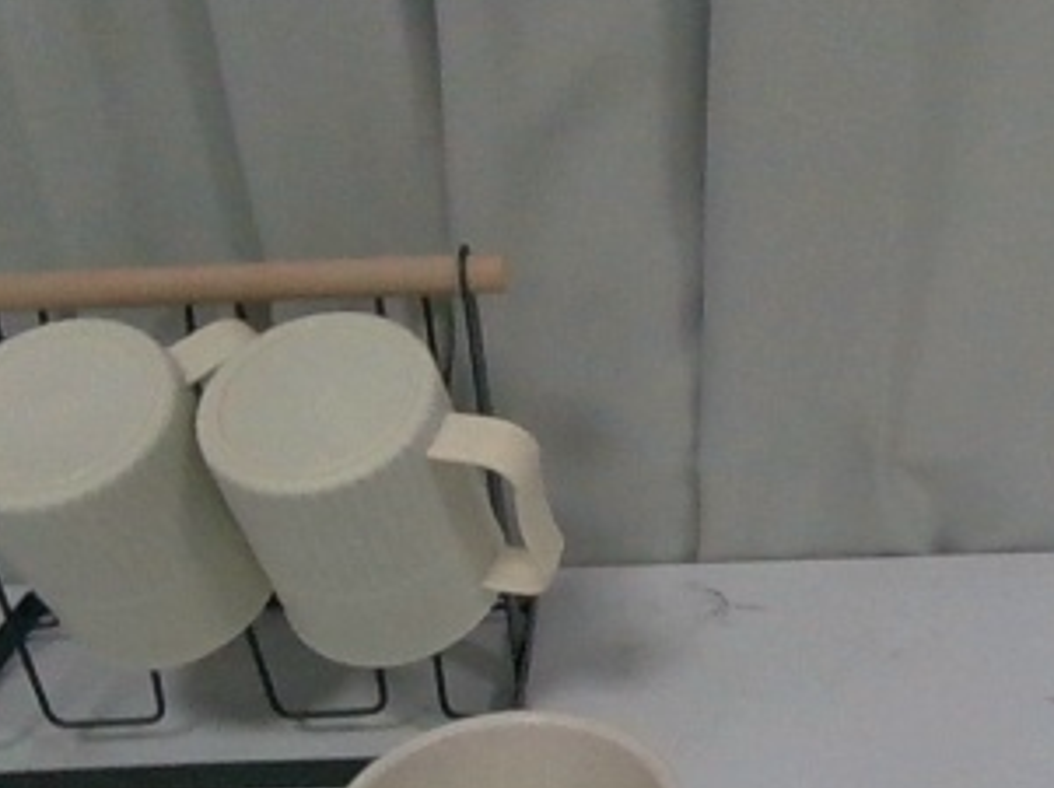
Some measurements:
The physical width of the small white mug at pixel (x=344, y=464) comes out to eight centimetres.
The small white mug at pixel (x=344, y=464) appears at a camera distance of forty-one centimetres.
